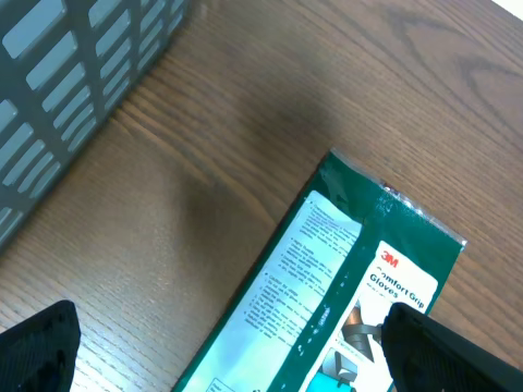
Measured from the fingertips, the grey basket at (10, 72) is 10.8 cm away.
Measured from the fingertips, the package at (361, 254) is 21.3 cm away.
